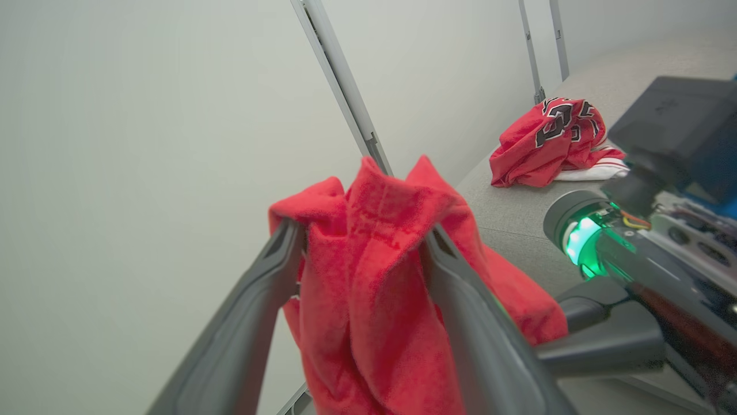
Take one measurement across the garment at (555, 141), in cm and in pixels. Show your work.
Real size: about 13.8 cm
Opposite edges: (550, 98), (560, 179)
Apparent size = sqrt((560 - 550)^2 + (179 - 98)^2) = 82 px
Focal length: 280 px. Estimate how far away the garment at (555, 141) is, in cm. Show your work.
Distance = focal length * real size / apparent size = 280 * 13.8 / 82 = 47.1 cm
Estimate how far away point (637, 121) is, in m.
0.093
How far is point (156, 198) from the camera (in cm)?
50.5
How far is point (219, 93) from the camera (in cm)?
55.7
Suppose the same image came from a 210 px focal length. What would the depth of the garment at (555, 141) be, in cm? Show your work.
Distance = focal length * real size / apparent size = 210 * 13.8 / 82 = 35.3 cm
